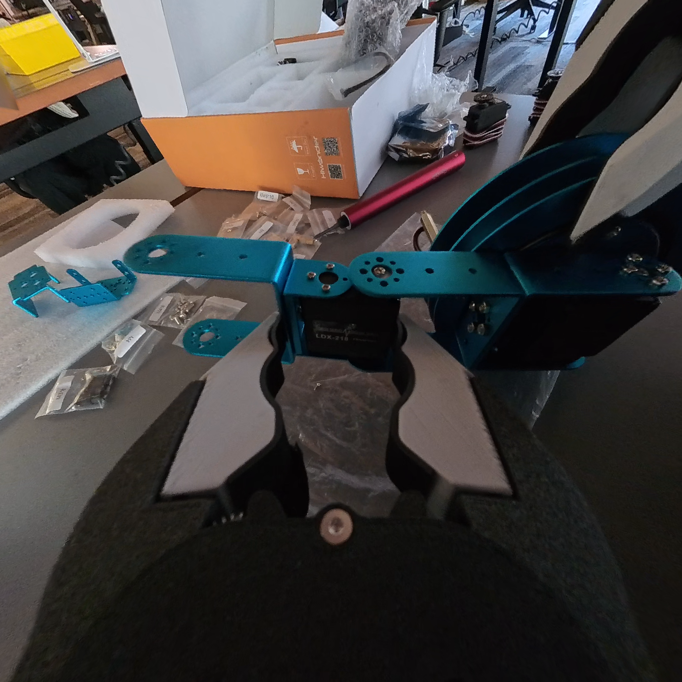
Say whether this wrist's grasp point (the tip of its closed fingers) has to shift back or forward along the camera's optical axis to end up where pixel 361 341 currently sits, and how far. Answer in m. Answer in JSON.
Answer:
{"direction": "back", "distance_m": 0.022}

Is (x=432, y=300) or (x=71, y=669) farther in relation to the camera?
(x=432, y=300)

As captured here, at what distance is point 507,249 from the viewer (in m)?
0.116

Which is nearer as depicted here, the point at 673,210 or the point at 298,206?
the point at 673,210

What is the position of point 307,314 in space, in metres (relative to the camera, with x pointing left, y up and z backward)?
(0.015, 0.012, -0.123)

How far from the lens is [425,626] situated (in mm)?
41

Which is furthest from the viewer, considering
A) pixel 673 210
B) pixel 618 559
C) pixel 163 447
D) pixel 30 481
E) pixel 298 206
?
pixel 298 206

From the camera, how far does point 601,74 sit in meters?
0.108

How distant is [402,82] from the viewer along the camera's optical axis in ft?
1.180

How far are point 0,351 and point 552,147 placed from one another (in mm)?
449

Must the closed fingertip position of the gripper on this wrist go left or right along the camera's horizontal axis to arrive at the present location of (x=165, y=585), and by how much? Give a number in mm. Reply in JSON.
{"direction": "left", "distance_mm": 27}

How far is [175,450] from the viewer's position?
0.226 feet

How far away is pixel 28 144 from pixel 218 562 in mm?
1265

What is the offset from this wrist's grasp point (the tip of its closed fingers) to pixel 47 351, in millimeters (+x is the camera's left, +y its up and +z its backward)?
(271, -24, -112)

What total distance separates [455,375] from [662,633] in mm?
146

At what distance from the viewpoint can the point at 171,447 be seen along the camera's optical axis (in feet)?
0.228

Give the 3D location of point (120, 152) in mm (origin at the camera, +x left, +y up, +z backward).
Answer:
(1032, 879, -1338)

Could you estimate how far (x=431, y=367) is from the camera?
0.315ft

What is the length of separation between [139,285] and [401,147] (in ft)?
1.104

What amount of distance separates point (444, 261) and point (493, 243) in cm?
2.2

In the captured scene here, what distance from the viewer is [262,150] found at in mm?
325

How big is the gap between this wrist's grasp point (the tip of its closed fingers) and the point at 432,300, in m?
0.049

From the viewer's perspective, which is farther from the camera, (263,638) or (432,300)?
(432,300)

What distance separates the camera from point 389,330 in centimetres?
12.5

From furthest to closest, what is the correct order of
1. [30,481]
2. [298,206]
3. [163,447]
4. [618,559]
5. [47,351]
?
[298,206] → [47,351] → [30,481] → [618,559] → [163,447]

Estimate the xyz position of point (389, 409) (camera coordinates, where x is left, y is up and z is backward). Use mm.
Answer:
(-32, -45, -187)

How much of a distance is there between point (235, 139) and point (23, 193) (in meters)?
2.025
